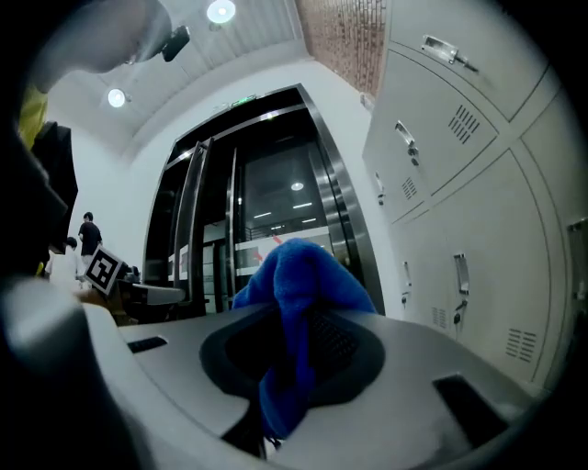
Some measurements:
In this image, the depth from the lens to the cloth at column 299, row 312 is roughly 8.8 centimetres.
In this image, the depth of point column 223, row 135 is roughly 110.7 centimetres.
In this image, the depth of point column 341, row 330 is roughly 6.5 centimetres.
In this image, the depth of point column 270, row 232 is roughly 99.4 centimetres.
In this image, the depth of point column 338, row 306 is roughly 8.9 centimetres.
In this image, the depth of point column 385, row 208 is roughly 60.6 centimetres.
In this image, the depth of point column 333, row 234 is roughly 89.1 centimetres.
